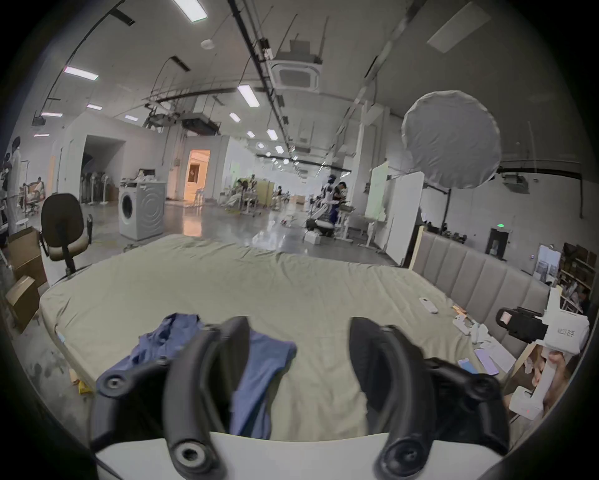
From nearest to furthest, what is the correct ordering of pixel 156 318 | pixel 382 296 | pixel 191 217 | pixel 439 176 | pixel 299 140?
pixel 156 318 < pixel 382 296 < pixel 439 176 < pixel 191 217 < pixel 299 140

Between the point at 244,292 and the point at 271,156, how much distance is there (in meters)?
7.722

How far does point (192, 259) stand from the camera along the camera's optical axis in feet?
2.695

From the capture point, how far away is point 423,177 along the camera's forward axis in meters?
2.365

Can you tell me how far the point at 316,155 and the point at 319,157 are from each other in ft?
0.548

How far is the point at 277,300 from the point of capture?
65.1cm

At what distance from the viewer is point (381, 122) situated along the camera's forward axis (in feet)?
16.892

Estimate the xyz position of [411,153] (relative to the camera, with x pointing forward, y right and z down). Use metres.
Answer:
(1.186, 0.935, -0.728)

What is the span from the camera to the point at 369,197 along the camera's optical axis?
456.0 centimetres

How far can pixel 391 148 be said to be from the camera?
562.1cm

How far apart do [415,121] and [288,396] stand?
5.508 ft

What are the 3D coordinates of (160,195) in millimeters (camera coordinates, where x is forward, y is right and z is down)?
(2067, -2068, -674)

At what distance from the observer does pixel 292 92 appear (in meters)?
5.445

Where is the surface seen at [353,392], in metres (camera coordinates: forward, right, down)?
(0.306, 0.125, 0.358)

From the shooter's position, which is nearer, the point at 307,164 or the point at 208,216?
the point at 208,216

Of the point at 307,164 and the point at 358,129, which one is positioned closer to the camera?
the point at 358,129

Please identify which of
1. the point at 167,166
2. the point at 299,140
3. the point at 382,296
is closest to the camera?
the point at 382,296

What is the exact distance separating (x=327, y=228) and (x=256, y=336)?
3.930 meters

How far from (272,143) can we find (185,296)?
8.204m

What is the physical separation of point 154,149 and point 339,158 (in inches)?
313.62

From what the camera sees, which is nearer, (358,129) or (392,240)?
(392,240)

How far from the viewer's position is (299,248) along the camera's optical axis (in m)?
3.098

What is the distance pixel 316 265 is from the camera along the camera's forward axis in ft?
3.549
